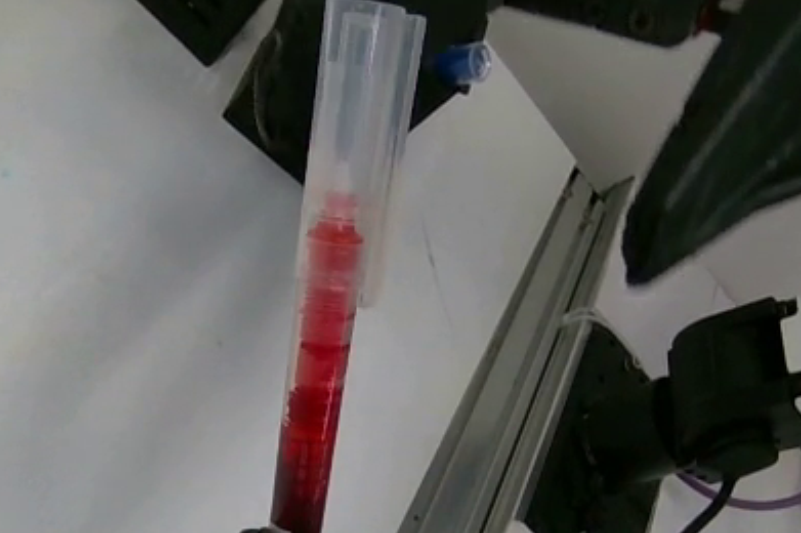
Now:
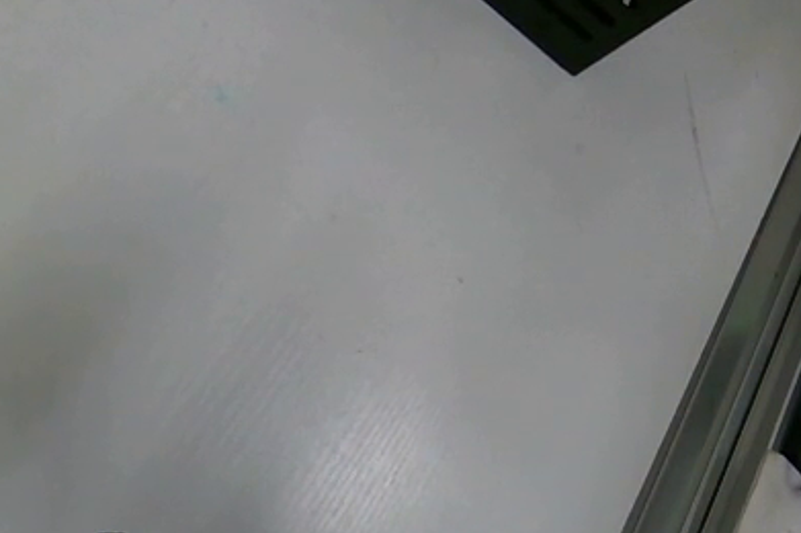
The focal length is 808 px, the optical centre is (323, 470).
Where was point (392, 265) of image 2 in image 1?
[156, 323]
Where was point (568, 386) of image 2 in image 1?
hidden
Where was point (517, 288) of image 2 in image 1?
[273, 356]
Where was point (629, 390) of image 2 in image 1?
[380, 453]
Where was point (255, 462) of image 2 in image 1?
[12, 471]
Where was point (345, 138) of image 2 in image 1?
[117, 218]
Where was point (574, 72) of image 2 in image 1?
hidden
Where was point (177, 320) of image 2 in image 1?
out of view
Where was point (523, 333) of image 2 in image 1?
[279, 393]
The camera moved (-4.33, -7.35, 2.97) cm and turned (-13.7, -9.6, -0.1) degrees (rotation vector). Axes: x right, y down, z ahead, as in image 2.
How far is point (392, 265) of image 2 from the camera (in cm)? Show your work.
Match in image 1: (156, 323)
Lens distortion: small
Without the rotation = (156, 323) rotated by (13.7, 9.6, 0.1) degrees = (287, 115)
Shift in y = 115 − 265 = -150 px
Pixels from centre = 115 − 470 = -355 px
Depth = (focal length × move down − pixels from centre × move ahead) / shift = (808 × (-7.35) − (-355) × 2.97) / (-150) = (-5938.8 − (-1054.35)) / (-150) = -4884.45 / (-150) = 32.6 cm
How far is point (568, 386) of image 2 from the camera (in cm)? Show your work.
Match in image 1: hidden, so can't triangulate
Estimated depth ≈ 36.5 cm
